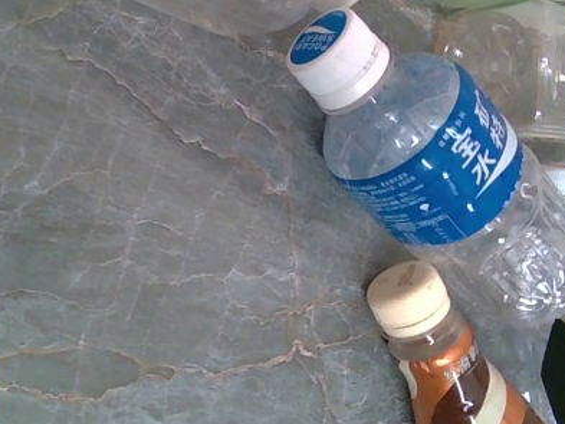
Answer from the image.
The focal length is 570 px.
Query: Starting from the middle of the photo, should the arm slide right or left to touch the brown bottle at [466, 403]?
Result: right
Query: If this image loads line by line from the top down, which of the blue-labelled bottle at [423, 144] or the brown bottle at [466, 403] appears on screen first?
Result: the blue-labelled bottle
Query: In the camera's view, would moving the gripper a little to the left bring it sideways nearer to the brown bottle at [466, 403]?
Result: no
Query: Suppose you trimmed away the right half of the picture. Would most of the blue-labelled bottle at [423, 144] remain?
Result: no
